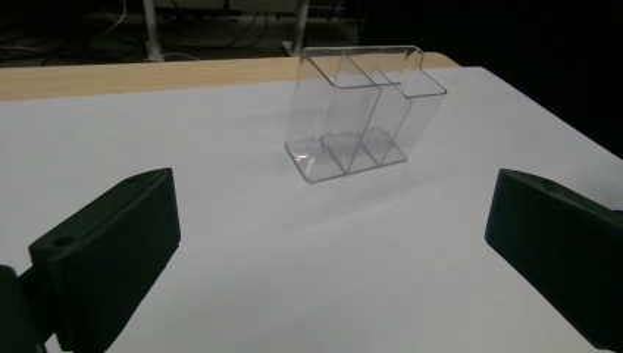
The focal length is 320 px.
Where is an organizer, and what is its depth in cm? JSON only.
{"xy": [366, 100], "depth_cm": 25.1}
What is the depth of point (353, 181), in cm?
31.0
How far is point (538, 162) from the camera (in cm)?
40.0
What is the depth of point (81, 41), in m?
1.298
